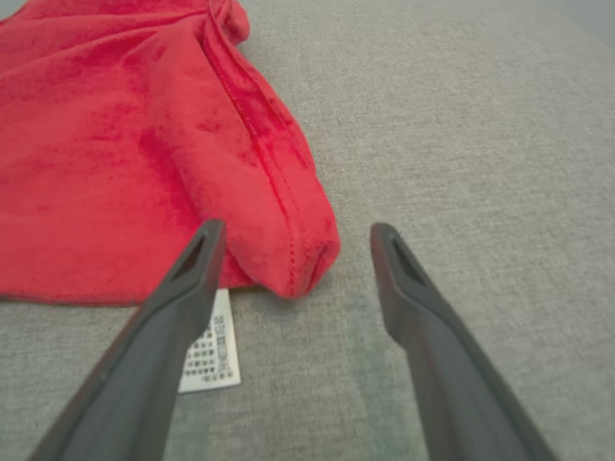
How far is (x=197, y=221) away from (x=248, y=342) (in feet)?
0.169

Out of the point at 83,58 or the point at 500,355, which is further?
the point at 83,58

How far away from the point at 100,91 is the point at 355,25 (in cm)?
17.6

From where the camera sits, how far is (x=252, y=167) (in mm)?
147

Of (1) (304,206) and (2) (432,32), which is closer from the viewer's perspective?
(1) (304,206)

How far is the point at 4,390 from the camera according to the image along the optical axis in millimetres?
109

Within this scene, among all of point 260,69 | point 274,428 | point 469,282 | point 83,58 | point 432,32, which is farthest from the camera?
point 432,32

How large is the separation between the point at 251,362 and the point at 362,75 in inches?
6.65

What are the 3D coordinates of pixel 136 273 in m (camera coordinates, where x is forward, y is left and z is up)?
(0.130, 0.061, -0.015)

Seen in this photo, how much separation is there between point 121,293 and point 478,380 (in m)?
0.112

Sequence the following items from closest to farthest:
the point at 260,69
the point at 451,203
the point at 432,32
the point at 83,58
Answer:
the point at 451,203, the point at 83,58, the point at 260,69, the point at 432,32

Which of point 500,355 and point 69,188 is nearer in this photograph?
point 500,355

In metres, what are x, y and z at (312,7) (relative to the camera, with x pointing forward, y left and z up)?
(0.282, -0.004, 0.180)

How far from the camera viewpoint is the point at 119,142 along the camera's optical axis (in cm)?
16.3

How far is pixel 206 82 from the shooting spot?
0.527 feet

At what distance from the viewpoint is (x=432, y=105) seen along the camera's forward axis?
192 millimetres

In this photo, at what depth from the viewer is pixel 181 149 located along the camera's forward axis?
14.2 cm

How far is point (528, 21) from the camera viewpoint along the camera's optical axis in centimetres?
26.6

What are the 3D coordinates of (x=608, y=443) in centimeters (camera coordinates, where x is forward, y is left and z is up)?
(10.4, -8.6, -6.1)

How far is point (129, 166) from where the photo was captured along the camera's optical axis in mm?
157

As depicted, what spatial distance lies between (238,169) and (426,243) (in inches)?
3.06

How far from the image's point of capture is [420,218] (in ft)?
0.484

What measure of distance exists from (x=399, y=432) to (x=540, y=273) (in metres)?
0.078
